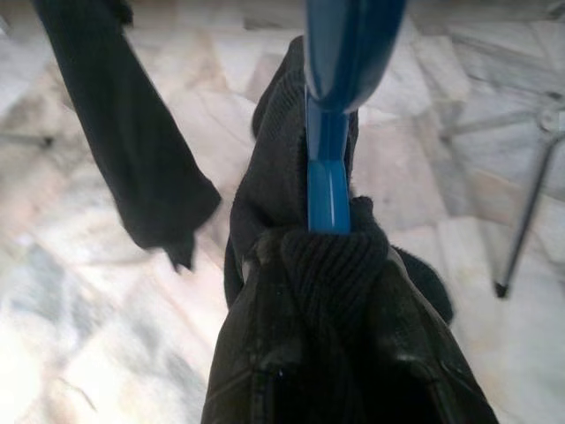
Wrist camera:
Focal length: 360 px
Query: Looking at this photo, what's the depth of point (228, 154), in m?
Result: Close to 0.927 m.
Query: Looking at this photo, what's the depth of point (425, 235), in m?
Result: Close to 0.828 m.
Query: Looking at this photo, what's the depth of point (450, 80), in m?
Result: Close to 1.061 m.
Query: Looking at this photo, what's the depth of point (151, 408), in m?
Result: Close to 0.660 m.
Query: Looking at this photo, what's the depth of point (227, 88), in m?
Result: Close to 1.038 m.
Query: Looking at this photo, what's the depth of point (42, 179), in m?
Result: Close to 0.888 m.
